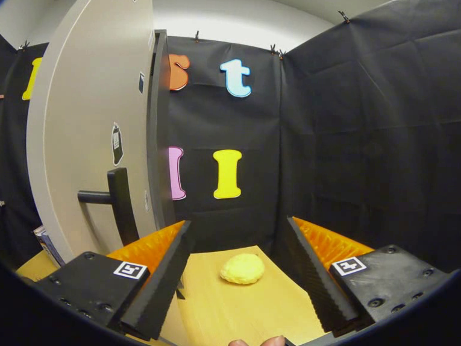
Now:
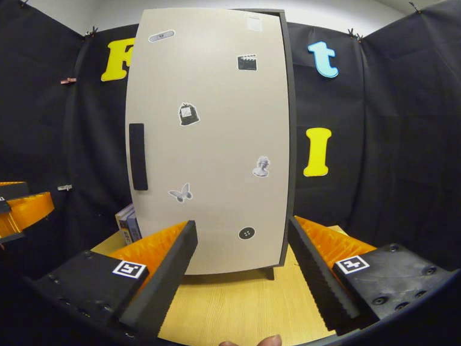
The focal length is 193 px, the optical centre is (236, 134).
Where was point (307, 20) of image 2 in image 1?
[226, 37]
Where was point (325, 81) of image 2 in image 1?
[235, 100]
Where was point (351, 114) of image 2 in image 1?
[264, 134]
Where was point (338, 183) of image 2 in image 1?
[253, 204]
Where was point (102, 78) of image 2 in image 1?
[23, 96]
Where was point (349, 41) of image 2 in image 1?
[268, 58]
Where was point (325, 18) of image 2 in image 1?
[248, 34]
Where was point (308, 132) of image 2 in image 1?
[216, 154]
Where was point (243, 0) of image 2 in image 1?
[165, 16]
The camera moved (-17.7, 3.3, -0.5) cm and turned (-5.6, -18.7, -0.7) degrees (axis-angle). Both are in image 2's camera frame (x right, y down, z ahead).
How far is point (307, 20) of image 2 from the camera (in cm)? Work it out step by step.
In image 1: (226, 37)
Lens distortion: too large to triangulate
Estimated depth ≈ 101.2 cm
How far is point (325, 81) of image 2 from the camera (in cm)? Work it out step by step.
In image 1: (235, 100)
Lens distortion: too large to triangulate
Estimated depth ≈ 99.5 cm
